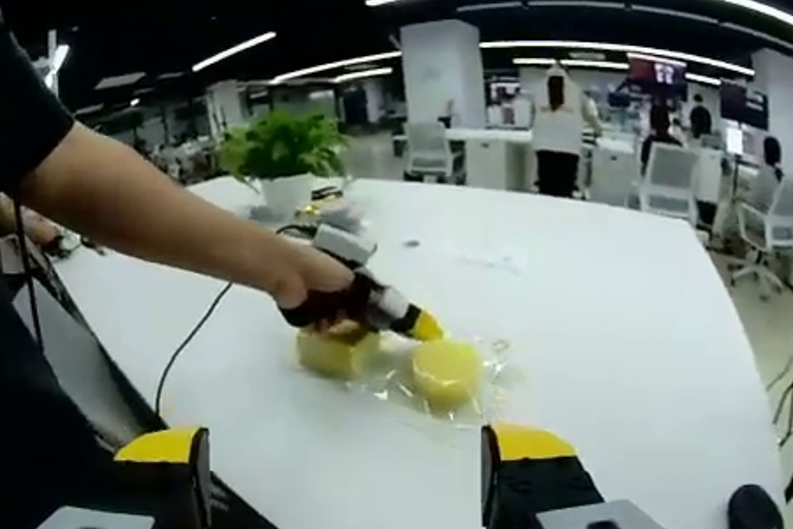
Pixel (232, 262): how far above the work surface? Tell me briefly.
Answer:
It's 6.7 in up.
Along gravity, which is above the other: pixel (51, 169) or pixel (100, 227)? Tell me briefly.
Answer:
Pixel (51, 169) is higher.
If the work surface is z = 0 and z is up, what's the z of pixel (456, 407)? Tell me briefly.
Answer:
It's 0.0 in up.
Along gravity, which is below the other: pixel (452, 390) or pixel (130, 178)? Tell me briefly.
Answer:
Pixel (452, 390) is lower.
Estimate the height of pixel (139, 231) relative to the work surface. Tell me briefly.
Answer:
Its height is 8.7 in.
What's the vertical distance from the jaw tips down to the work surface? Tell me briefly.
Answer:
The tips are 7.4 in up.
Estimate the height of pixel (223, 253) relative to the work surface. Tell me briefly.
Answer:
It's 7.2 in up.
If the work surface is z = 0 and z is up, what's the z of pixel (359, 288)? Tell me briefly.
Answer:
Its height is 4.3 in.
